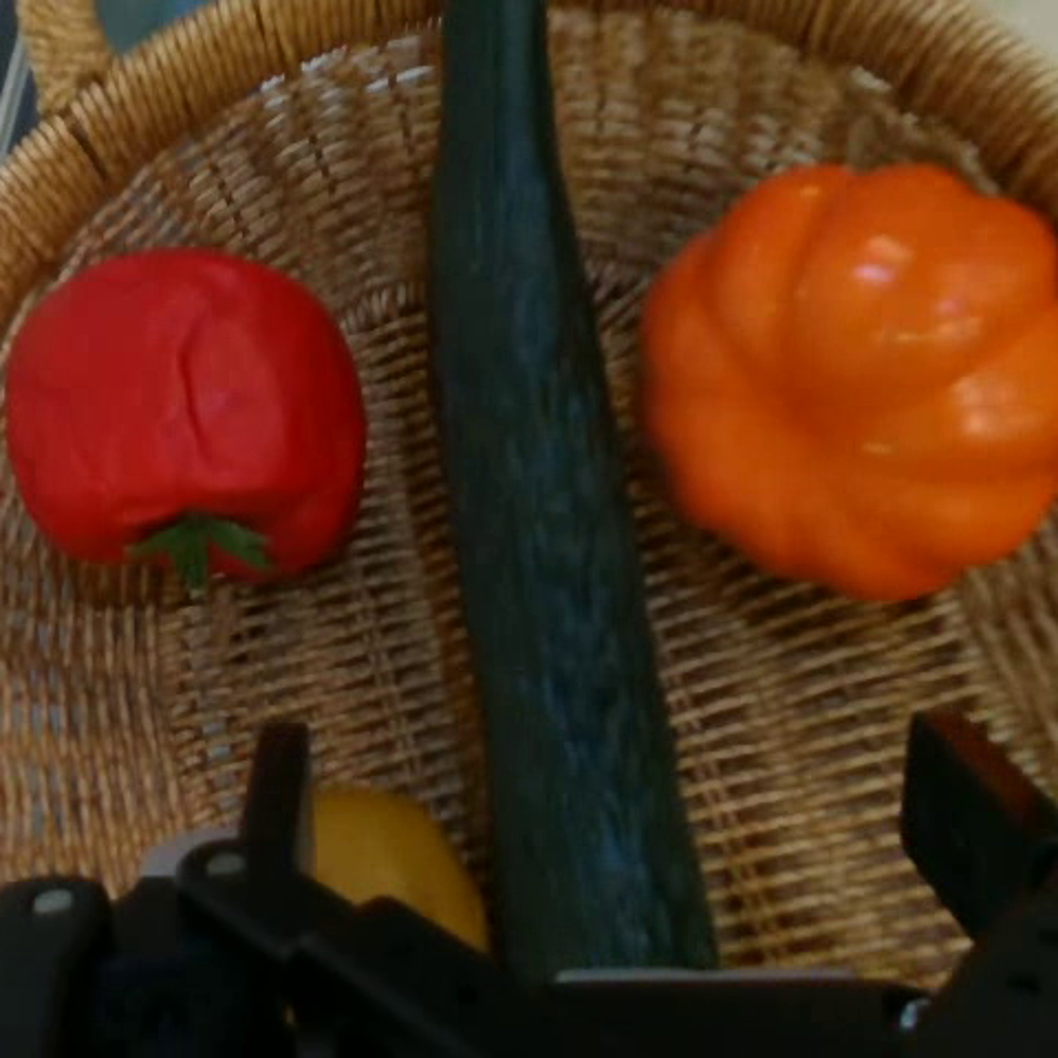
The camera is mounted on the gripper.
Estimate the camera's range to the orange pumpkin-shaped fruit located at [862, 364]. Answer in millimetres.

225 mm

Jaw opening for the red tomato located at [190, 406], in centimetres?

7.5 cm

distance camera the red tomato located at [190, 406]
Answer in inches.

10.5 in

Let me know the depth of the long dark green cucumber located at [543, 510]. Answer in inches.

9.8 in

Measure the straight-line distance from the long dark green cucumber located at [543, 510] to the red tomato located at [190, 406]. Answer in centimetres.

7.3 cm

